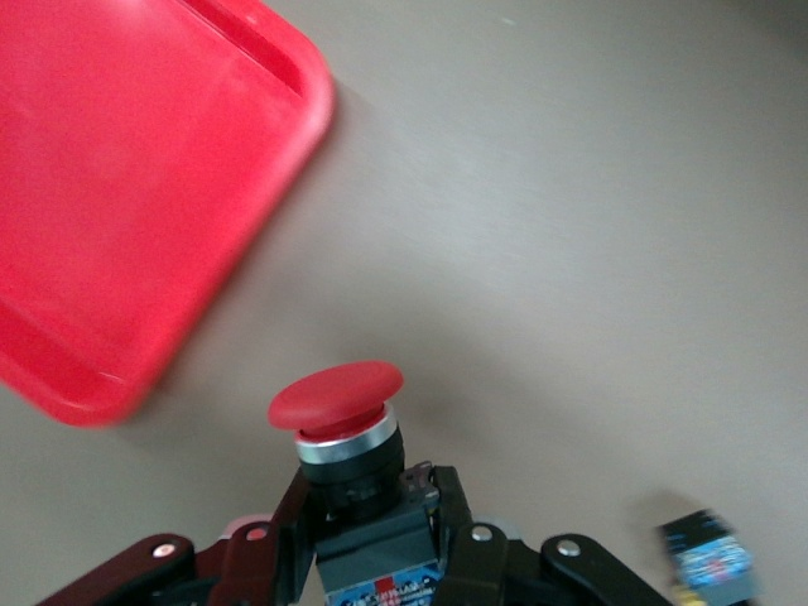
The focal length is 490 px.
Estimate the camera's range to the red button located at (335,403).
Roughly 5 in from the viewpoint.
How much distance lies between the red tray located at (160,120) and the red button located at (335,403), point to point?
Around 10 in.
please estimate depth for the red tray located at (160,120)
Roughly 11 in.
